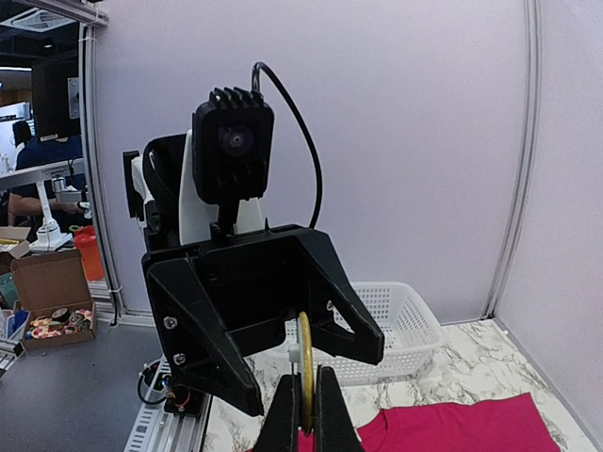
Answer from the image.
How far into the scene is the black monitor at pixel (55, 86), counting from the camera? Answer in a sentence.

It's roughly 62.7 centimeters from the lens.

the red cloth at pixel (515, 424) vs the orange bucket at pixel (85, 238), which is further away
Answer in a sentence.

The orange bucket is farther.

